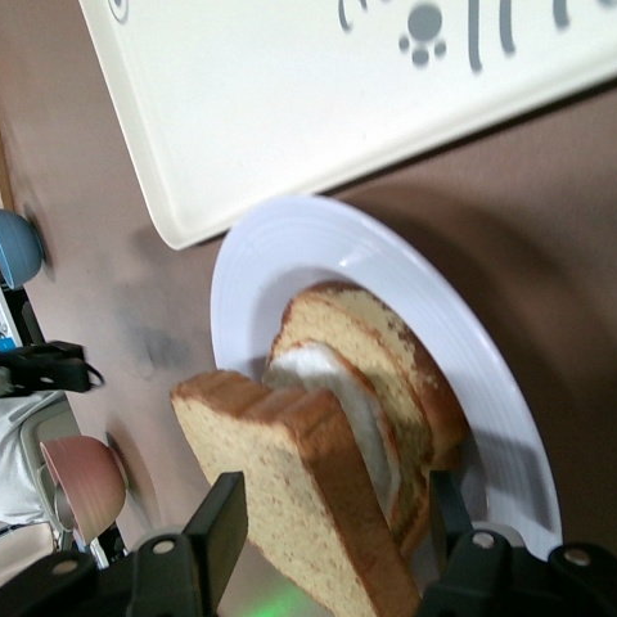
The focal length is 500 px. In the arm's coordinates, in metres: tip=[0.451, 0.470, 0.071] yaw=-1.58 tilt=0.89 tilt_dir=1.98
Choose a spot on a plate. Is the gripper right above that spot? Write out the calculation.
Plate: pixel (293, 243)
Spot straight below the gripper: (345, 485)
Offset right in the image ≈ -0.074 m
Offset up in the image ≈ 0.060 m
Image right, in the arm's axes = (cos(yaw), sin(yaw)) = (cos(-1.58), sin(-1.58)) = (-0.009, -1.000)
Image up, in the arm's axes = (-sin(yaw), cos(yaw)) = (1.000, -0.009)
Move = offset right × image right + offset up × image up = -0.074 × (-0.009, -1.000) + 0.060 × (1.000, -0.009) = (0.061, 0.073) m
Goal = tip + move = (0.451, 0.470) + (0.061, 0.073) = (0.512, 0.543) m
Length of the move = √(0.061² + 0.073²) = 0.095 m
Lined up (within 0.02 m)? 0.095 ≥ 0.02, so no
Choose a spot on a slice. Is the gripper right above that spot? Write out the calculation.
Slice: pixel (316, 517)
Spot straight below the gripper: (345, 485)
Offset right in the image ≈ -0.009 m
Offset up in the image ≈ -0.017 m
Image right, in the arm's axes = (cos(yaw), sin(yaw)) = (cos(-1.58), sin(-1.58)) = (-0.009, -1.000)
Image up, in the arm's axes = (-sin(yaw), cos(yaw)) = (1.000, -0.009)
Move = offset right × image right + offset up × image up = -0.009 × (-0.009, -1.000) + (-0.017) × (1.000, -0.009) = (-0.017, 0.009) m
Goal = tip + move = (0.451, 0.470) + (-0.017, 0.009) = (0.434, 0.479) m
Length of the move = √((-0.017)² + 0.009²) = 0.019 m
Lined up (within 0.02 m)? 0.019 < 0.02, so yes
